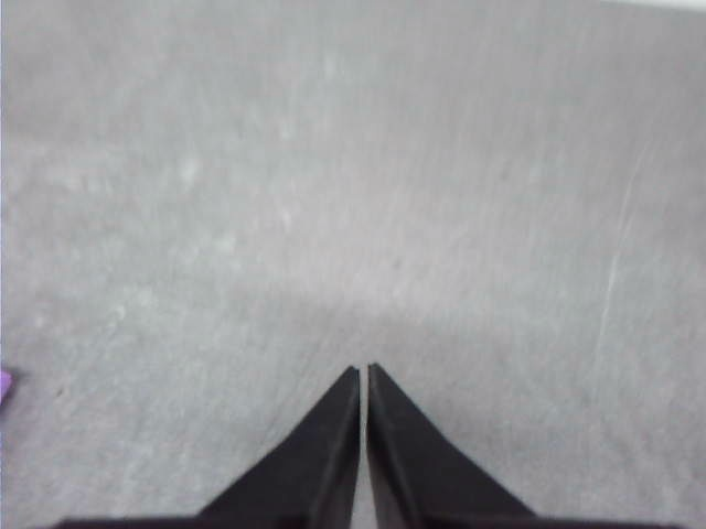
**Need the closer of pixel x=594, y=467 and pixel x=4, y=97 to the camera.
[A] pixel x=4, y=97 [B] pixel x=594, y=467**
[B]

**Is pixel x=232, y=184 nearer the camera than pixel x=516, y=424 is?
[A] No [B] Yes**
[A]

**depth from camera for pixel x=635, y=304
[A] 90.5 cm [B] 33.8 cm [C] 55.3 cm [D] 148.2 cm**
[B]

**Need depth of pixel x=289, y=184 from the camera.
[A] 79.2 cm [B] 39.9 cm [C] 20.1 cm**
[B]

